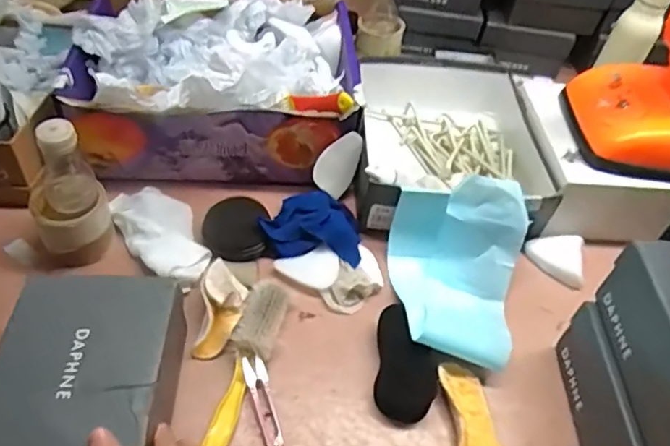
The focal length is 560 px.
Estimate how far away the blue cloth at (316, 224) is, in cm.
74.6
